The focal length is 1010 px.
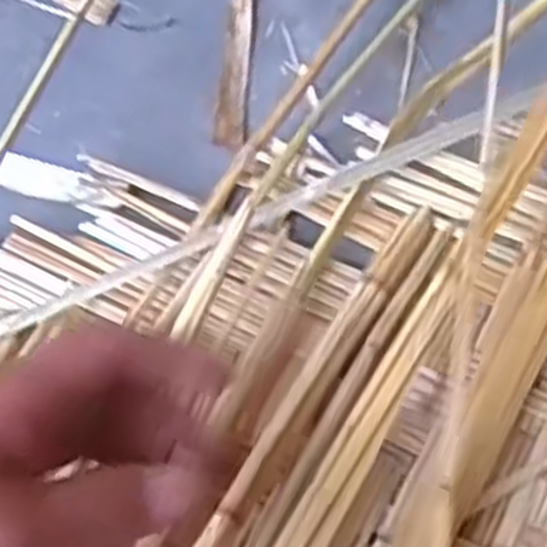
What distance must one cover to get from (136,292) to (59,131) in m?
0.11

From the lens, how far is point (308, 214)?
1.587ft

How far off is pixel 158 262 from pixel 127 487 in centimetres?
17.5

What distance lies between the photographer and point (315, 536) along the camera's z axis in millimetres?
402

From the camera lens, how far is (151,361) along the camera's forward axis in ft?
1.02

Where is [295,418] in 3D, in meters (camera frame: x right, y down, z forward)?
(0.009, 0.063, 0.437)

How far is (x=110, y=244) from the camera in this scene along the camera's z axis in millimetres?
490

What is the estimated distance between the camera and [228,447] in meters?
0.44

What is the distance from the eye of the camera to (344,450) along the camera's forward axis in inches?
16.23

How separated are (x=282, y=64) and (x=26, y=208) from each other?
0.15 m

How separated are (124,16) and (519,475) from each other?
0.31 meters

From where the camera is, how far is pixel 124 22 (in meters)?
0.55

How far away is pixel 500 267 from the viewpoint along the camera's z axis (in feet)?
1.57

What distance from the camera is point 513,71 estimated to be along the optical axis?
0.52 metres

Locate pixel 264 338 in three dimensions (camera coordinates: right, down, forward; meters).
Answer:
(-0.004, 0.029, 0.453)

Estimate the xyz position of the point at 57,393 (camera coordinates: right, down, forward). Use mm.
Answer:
(-62, 34, 284)

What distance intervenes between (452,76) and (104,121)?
172mm
